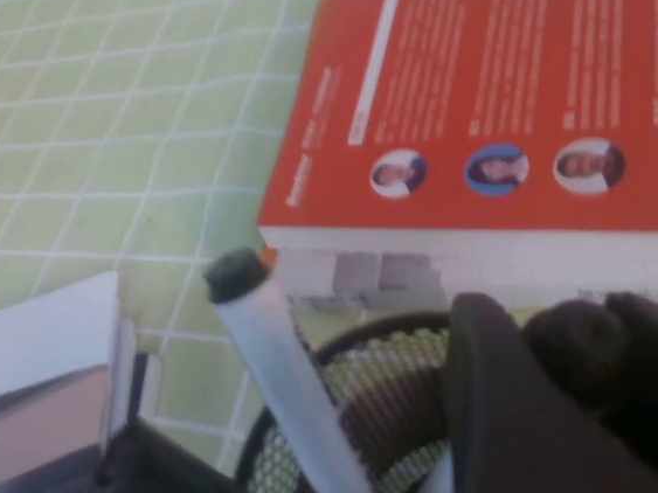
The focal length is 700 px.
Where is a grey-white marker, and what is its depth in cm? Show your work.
Location: (278, 375)
Endpoints: (262, 392), (313, 364)
Apparent size = √((313 - 262)² + (392 - 364)²) = 58 px
Physical size ≈ 1.3 cm
Depth = focal length × physical size / apparent size = 700 × 1.3 / 58 = 15.7 cm
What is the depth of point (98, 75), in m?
0.499
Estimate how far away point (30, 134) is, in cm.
48.9
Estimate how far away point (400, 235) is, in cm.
28.1
